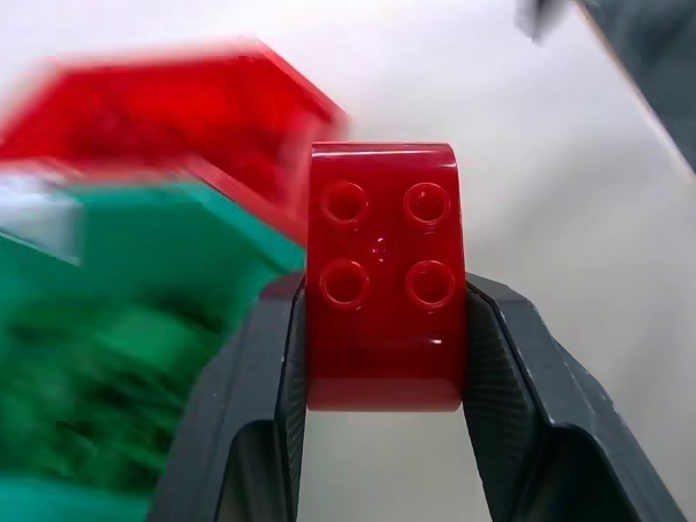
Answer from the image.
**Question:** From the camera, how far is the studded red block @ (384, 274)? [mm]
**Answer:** approx. 84 millimetres

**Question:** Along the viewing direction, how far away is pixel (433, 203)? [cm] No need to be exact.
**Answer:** approx. 9 centimetres

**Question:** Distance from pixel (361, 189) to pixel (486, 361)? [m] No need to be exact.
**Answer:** approx. 0.04 metres

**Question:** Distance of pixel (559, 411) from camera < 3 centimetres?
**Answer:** nope

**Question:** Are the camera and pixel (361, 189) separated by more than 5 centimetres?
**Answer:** yep

